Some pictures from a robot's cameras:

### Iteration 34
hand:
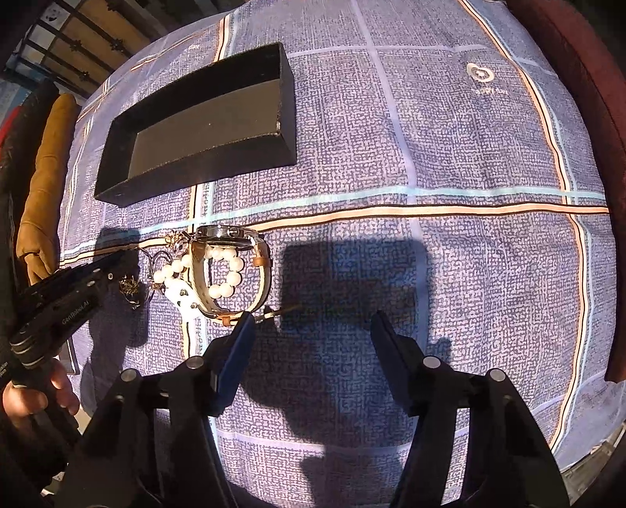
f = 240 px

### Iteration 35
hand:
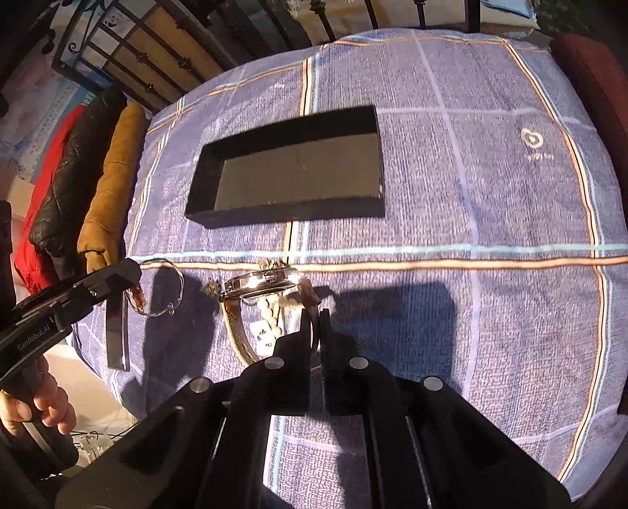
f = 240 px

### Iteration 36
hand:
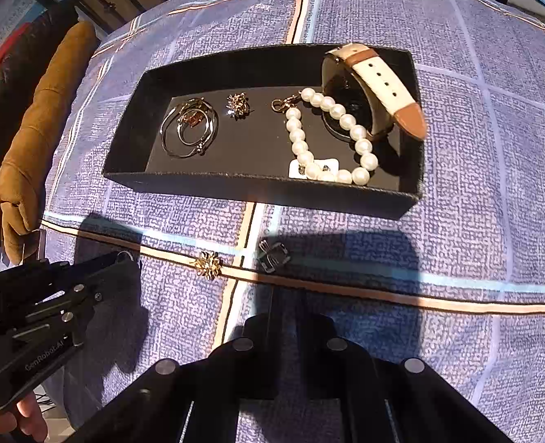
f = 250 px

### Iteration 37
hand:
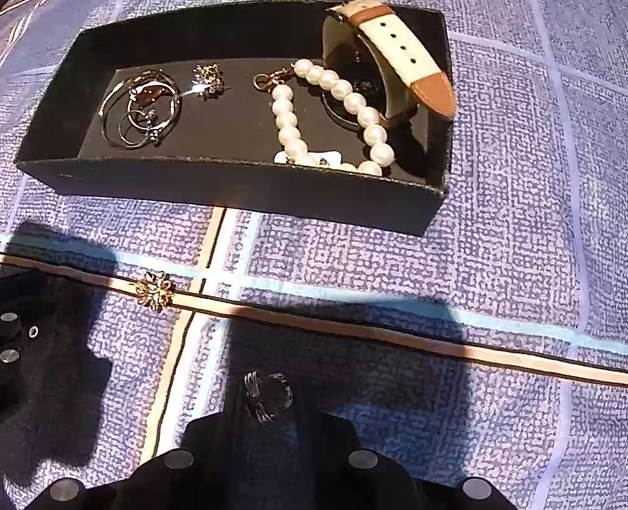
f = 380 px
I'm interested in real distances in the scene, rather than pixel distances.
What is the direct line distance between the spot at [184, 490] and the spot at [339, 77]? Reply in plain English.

I'd say 17.3 centimeters.

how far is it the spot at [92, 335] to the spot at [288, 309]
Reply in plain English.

9.5 centimeters or so.

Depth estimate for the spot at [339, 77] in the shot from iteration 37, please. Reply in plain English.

16.6 centimeters from the camera.

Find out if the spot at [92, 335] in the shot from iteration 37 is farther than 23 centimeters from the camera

No

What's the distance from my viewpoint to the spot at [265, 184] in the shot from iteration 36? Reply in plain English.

About 11.8 centimeters.

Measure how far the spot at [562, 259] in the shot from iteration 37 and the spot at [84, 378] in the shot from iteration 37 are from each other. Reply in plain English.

The distance is about 22.0 centimeters.

